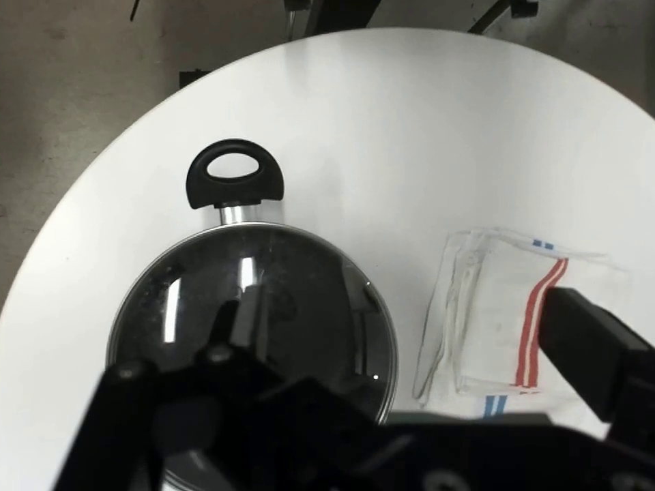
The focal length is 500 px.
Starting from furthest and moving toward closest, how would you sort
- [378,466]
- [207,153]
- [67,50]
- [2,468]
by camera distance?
1. [67,50]
2. [2,468]
3. [207,153]
4. [378,466]

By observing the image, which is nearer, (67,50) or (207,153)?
(207,153)

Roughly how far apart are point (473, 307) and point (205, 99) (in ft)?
1.170

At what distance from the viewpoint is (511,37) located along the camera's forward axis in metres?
1.363

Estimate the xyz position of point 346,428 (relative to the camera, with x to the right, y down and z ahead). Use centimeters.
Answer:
(0.3, 3.2, 8.7)

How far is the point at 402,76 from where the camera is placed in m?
0.548

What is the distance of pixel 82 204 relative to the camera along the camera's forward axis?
0.520 meters

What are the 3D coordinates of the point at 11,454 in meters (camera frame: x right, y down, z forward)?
(-0.334, 0.221, 0.516)

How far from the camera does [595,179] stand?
565 mm

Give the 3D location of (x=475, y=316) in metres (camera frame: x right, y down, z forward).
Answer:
(0.152, 0.073, 0.523)

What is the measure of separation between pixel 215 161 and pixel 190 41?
939 mm

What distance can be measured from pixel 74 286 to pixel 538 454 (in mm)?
528

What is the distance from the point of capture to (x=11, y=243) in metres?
1.239

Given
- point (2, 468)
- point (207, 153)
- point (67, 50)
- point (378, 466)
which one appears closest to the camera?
point (378, 466)

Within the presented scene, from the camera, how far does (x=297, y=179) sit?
1.770 ft

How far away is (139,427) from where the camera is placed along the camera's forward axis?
92 mm

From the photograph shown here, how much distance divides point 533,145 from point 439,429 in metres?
0.526

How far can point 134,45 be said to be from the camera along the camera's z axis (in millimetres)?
1247

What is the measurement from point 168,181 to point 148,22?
0.919 metres

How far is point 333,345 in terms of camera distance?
439 millimetres

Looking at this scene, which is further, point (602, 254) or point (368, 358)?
point (602, 254)

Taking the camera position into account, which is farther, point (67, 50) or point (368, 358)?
point (67, 50)

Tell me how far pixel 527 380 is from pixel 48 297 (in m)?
0.510
